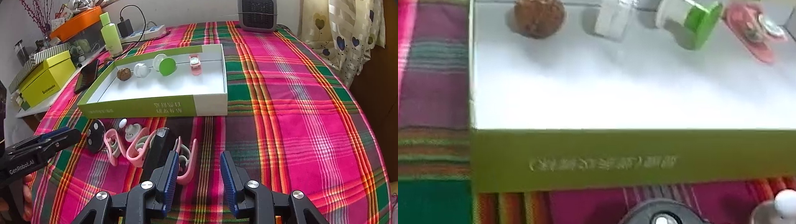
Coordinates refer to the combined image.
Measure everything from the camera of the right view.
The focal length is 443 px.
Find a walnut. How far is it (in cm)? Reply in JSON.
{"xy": [540, 11], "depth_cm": 22.8}
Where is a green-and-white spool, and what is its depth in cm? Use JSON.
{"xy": [692, 14], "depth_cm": 25.6}
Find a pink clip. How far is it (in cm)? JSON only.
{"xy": [754, 31], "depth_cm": 28.3}
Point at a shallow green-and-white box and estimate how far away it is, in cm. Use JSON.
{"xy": [678, 159], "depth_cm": 17.8}
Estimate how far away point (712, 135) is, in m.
0.170
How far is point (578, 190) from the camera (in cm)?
18.3
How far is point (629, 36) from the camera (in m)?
0.264
